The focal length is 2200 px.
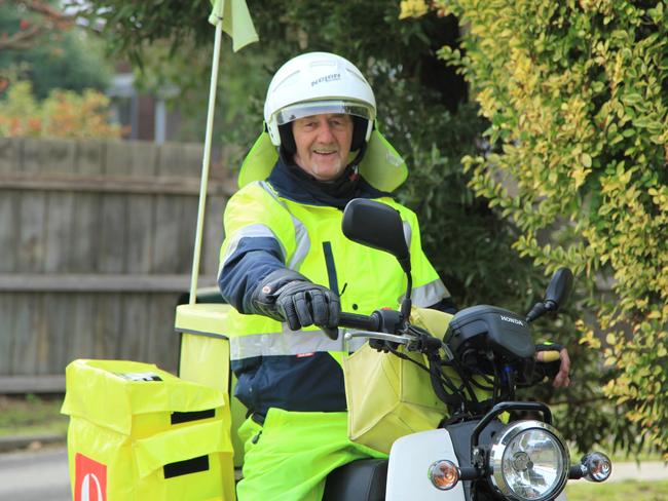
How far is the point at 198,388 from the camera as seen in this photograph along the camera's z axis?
6668mm

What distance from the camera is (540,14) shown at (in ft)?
27.8

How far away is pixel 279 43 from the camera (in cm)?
1397

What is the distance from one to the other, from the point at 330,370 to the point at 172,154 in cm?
1581

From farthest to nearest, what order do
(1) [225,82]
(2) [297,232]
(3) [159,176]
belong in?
(1) [225,82], (3) [159,176], (2) [297,232]

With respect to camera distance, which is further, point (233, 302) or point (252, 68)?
point (252, 68)

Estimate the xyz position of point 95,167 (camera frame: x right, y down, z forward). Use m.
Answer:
(-2.36, -0.82, 21.69)

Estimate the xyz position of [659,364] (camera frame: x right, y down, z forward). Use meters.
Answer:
(1.25, 0.44, 8.42)

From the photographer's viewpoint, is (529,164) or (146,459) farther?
(529,164)

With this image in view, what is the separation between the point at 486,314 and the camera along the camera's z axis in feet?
18.1

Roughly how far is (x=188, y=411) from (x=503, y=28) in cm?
301

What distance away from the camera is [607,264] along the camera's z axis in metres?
9.84

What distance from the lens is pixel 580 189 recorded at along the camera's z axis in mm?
8875

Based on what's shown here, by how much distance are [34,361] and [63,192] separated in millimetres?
1667

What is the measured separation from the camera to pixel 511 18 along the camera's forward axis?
8.83 meters

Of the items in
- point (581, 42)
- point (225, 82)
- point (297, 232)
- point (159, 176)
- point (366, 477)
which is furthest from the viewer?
point (225, 82)

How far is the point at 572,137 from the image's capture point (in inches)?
335

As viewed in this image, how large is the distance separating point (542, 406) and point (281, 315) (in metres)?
0.68

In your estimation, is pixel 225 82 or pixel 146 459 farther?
pixel 225 82

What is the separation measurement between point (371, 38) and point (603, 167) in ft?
13.4

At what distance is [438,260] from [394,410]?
6219mm

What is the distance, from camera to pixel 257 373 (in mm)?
6656

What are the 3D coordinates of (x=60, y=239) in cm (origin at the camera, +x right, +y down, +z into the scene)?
(-266, -10, 2133)
